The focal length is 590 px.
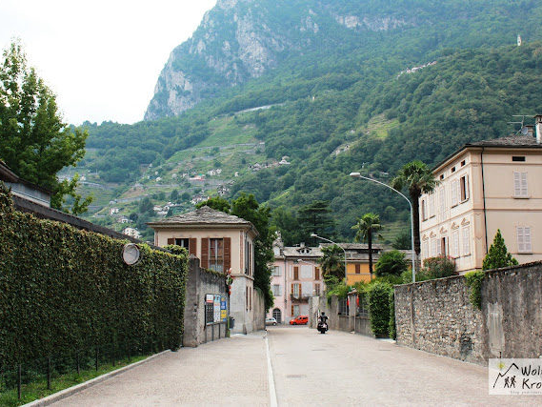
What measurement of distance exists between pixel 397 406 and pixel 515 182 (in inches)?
1220

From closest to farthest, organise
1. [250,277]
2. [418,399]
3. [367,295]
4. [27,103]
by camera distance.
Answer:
[418,399] < [27,103] < [367,295] < [250,277]

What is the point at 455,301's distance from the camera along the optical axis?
1821 cm

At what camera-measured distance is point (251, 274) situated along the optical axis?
45356 mm

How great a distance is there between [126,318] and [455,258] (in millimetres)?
28131

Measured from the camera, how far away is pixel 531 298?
12.8 meters

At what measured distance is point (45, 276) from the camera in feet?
37.1

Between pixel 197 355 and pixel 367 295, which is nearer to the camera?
pixel 197 355

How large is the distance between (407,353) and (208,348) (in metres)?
7.95

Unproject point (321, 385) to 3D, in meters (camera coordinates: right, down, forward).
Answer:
(1.06, 3.80, 12.24)

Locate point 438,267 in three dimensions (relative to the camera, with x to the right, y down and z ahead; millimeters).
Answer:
(10939, 4165, 38049)

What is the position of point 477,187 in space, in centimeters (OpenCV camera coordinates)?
(1296, -101, 3650)

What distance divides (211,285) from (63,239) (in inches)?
700

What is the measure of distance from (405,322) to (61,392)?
1798cm

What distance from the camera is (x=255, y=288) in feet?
161

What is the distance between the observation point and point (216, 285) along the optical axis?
31.2 meters

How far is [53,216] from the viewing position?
1254 centimetres

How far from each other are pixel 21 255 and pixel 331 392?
6200 millimetres

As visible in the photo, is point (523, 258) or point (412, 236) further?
point (523, 258)

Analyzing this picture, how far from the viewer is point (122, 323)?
16.1m

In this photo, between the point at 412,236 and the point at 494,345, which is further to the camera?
the point at 412,236

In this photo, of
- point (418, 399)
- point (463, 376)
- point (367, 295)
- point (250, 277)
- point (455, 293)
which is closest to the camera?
point (418, 399)

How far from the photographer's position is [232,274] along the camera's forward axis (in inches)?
1576
